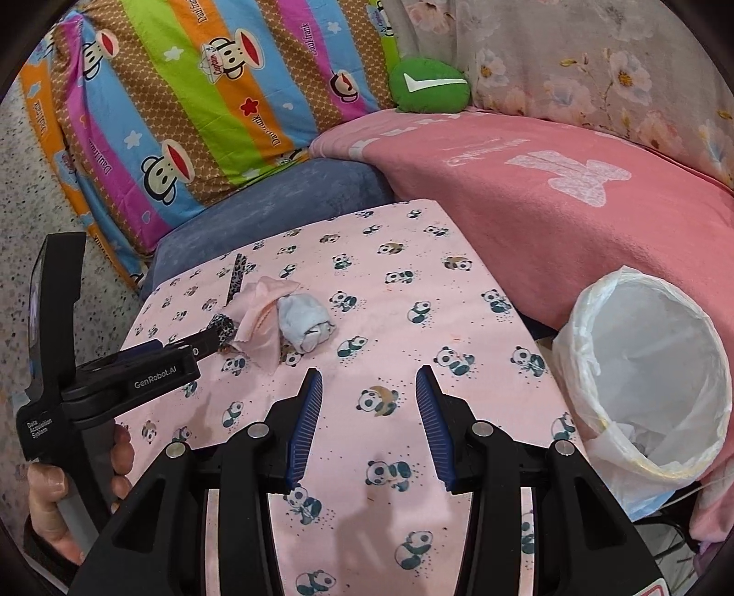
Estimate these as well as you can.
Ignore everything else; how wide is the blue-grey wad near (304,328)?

5.2 cm.

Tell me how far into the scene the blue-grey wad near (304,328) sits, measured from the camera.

26.8 cm.

